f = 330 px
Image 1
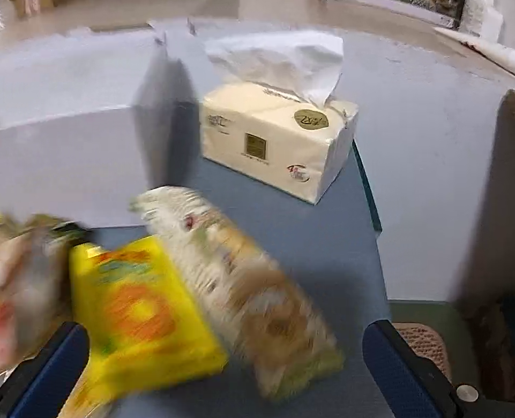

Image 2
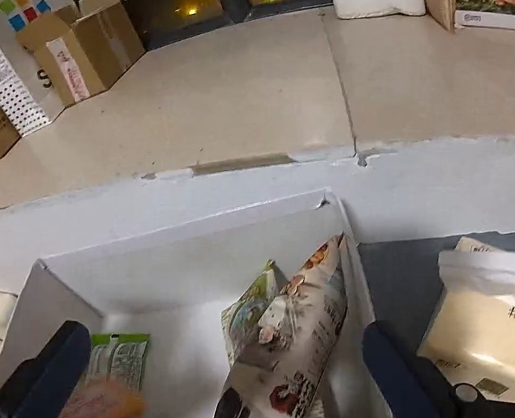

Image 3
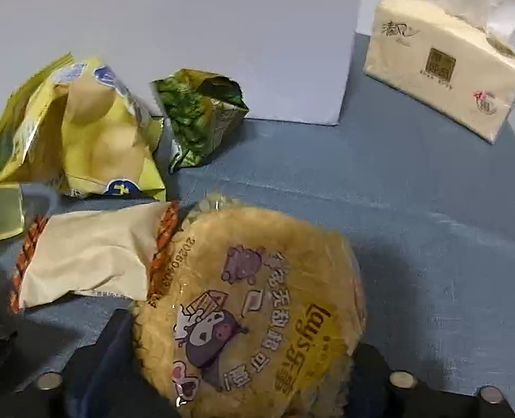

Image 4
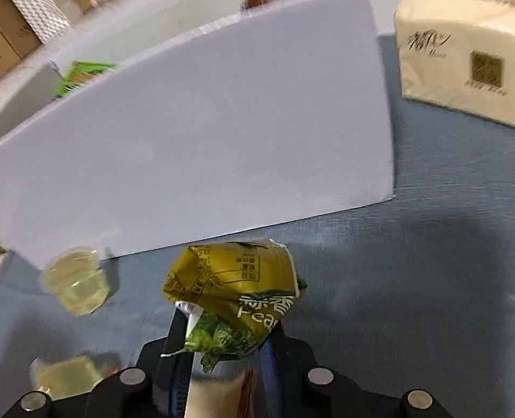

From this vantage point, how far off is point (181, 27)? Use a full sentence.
The depth of point (181, 27) is 28.0 centimetres.
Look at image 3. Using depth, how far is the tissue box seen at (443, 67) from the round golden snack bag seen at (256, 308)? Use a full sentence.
distance from the tissue box seen at (443, 67) to the round golden snack bag seen at (256, 308) is roughly 24.2 centimetres
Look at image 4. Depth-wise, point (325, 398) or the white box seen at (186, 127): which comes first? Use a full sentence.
Between point (325, 398) and the white box seen at (186, 127), the one more in the foreground is point (325, 398).
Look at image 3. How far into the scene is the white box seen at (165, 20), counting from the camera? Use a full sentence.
From where the picture was taken, the white box seen at (165, 20) is about 15.9 centimetres away.
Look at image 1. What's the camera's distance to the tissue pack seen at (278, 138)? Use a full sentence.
Measured from the camera, the tissue pack seen at (278, 138) is 28.3 centimetres away.
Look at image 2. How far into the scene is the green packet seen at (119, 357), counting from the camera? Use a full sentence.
In camera coordinates, the green packet seen at (119, 357) has a depth of 29.3 centimetres.
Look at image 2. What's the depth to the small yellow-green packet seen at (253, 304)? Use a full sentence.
The small yellow-green packet seen at (253, 304) has a depth from the camera of 25.1 centimetres.
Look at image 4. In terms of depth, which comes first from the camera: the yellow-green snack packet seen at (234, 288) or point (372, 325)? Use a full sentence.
Between the yellow-green snack packet seen at (234, 288) and point (372, 325), the one that comes first in depth is the yellow-green snack packet seen at (234, 288).
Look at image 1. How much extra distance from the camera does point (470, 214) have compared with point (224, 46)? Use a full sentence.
Point (470, 214) sits deeper in the scene than point (224, 46), by 26.9 centimetres.
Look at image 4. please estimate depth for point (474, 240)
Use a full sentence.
Judging by eye, point (474, 240) is 14.7 centimetres from the camera.
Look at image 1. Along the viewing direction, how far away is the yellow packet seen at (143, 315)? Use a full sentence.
The camera sees the yellow packet seen at (143, 315) at a depth of 19.6 centimetres.
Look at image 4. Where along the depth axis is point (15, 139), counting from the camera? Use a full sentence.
The camera is separated from point (15, 139) by 13.4 centimetres.
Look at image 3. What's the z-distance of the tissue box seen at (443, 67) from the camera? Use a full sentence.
The photo places the tissue box seen at (443, 67) at a depth of 21.7 centimetres.
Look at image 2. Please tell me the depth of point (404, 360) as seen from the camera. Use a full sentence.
The distance from the camera to point (404, 360) is 8.1 centimetres.
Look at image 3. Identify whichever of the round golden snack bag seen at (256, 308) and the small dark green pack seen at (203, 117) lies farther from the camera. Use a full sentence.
As for the round golden snack bag seen at (256, 308) and the small dark green pack seen at (203, 117), the farther away is the small dark green pack.
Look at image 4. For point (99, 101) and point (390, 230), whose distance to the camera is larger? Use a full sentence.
Comparing point (390, 230) and point (99, 101), the more distant object is point (390, 230).
